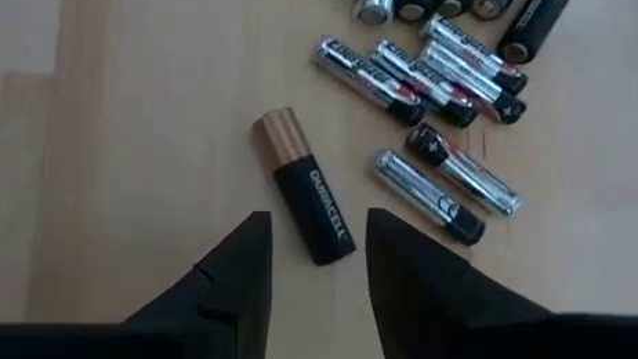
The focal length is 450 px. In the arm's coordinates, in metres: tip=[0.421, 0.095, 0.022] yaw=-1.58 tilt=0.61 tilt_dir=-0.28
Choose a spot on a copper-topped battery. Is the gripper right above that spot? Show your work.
Copper-topped battery: at (304, 187)
Where the gripper would land: (281, 234)
Offset right in the image: about 0.006 m
Offset up in the image: about 0.014 m
Image right, in the arm's axes = (cos(yaw), sin(yaw)) = (cos(-1.58), sin(-1.58)) = (-0.009, -1.000)
Image up, in the arm's axes = (-sin(yaw), cos(yaw)) = (1.000, -0.009)
Move = offset right * image right + offset up * image up = 0.006 * (-0.009, -1.000) + 0.014 * (1.000, -0.009) = (0.014, -0.006) m
New position = tip + move = (0.421, 0.095) + (0.014, -0.006) = (0.435, 0.089) m
Length of the move = sqrt(0.014^2 + (-0.006)^2) = 0.015 m
Lined up (within 0.02 m)? 0.015 < 0.02, so yes
